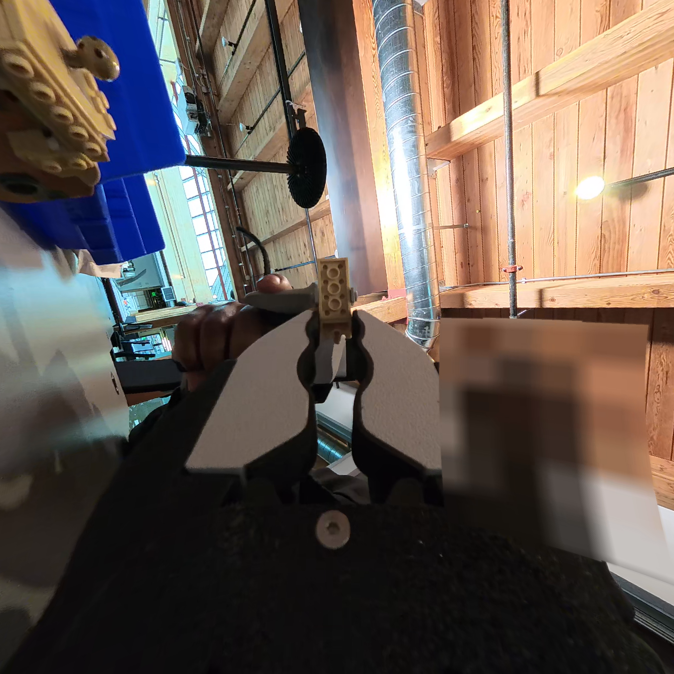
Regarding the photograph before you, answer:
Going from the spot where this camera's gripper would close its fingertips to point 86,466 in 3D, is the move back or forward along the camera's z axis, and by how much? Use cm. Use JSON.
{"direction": "forward", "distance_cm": 2.7}

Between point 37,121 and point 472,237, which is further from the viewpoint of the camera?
point 472,237

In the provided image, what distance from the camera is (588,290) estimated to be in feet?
5.524

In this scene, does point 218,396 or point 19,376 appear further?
point 19,376

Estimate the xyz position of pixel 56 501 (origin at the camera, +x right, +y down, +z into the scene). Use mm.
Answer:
(-118, 69, 119)

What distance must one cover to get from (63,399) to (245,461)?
6.90 inches

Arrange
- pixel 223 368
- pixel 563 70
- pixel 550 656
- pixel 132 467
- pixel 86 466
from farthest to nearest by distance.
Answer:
pixel 563 70 > pixel 86 466 > pixel 223 368 > pixel 132 467 > pixel 550 656

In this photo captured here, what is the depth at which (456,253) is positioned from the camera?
104.90 inches

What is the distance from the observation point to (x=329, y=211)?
3770 millimetres

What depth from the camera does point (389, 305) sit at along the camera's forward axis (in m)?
2.437

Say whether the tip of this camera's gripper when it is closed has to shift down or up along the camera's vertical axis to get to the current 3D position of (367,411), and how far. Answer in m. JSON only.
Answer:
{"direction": "down", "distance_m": 0.031}

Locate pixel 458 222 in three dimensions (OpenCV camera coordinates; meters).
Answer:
(1.112, -1.048, 2.579)

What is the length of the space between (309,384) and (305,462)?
35 mm

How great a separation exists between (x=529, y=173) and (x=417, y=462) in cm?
271.8

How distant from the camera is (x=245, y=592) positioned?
42 mm

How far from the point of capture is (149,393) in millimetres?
1328

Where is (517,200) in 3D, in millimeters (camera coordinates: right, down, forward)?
(1375, -1036, 2153)

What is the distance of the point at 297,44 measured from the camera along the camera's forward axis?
3.592 meters

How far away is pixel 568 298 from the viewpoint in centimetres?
176.9

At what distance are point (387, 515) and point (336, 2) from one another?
336.0 cm

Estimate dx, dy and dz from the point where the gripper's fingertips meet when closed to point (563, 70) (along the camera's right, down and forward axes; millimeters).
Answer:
(1226, -1434, 1389)

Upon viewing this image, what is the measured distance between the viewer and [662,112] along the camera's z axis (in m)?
1.535

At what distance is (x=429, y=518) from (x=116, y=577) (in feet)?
0.171

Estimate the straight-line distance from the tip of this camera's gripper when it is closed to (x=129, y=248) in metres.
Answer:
0.335

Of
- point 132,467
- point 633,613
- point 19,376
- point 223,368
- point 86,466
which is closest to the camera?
point 132,467

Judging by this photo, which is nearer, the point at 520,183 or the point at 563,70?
the point at 563,70

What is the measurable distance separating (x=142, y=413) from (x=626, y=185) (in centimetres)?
349.5
